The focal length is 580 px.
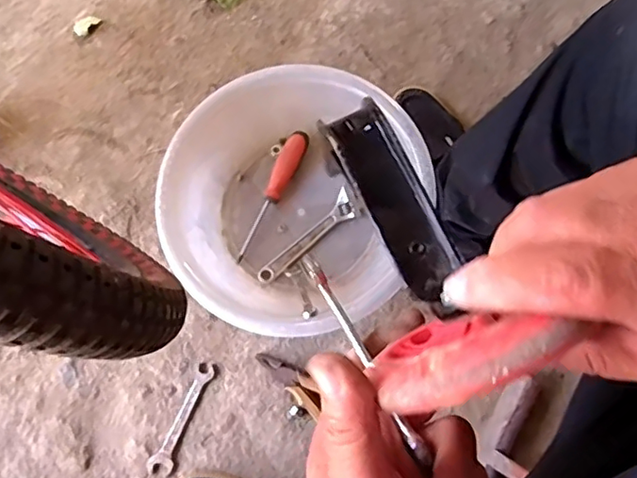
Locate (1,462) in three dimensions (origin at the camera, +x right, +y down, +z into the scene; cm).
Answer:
(-41.2, 29.0, 77.0)

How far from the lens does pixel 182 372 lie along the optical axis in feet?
2.568

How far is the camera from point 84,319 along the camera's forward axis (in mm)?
300

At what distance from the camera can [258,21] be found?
0.899 metres

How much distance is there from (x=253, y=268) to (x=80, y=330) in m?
0.514

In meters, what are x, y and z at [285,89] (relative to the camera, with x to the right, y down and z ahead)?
(-0.045, -0.200, 0.767)

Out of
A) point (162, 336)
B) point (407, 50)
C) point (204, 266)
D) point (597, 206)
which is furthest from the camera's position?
point (407, 50)

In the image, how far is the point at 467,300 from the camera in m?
0.224

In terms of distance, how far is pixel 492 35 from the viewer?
2.831 feet

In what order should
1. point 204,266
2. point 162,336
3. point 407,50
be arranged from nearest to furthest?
point 162,336, point 204,266, point 407,50

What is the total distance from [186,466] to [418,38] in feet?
2.273

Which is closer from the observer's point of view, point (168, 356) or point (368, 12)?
point (168, 356)

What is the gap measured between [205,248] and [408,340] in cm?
53.5

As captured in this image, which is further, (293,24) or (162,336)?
(293,24)

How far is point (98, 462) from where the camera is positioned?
2.527 ft

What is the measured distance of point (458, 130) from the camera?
0.798 metres

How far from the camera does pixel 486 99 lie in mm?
862

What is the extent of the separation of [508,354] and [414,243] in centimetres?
10.9

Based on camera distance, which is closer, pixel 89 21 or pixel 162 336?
pixel 162 336

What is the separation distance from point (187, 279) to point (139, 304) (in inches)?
14.96

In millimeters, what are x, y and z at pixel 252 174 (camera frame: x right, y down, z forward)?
(-98, -94, 849)

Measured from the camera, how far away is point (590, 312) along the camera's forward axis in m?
0.201

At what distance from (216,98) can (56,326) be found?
20.65 inches
